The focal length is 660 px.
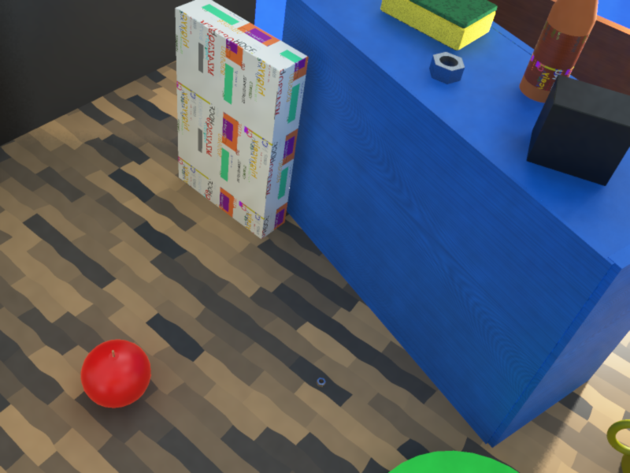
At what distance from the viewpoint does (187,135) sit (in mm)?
957

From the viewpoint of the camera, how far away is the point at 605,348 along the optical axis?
2.556 ft

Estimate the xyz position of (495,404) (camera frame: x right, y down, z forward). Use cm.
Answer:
(20.4, 19.0, 74.8)

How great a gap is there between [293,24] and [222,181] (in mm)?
251

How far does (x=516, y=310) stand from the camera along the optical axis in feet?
2.187

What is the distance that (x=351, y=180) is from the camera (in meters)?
0.836

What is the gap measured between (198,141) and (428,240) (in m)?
0.382

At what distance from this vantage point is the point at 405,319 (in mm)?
842

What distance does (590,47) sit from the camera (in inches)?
46.16

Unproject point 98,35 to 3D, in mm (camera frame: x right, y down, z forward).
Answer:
(-350, -324, 1070)

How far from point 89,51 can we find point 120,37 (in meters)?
0.063

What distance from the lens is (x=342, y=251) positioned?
36.10 inches

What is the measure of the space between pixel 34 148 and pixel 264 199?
39.9 cm

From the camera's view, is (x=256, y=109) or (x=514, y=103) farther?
(x=256, y=109)

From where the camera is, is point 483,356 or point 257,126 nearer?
point 483,356

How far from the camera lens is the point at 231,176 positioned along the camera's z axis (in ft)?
3.070
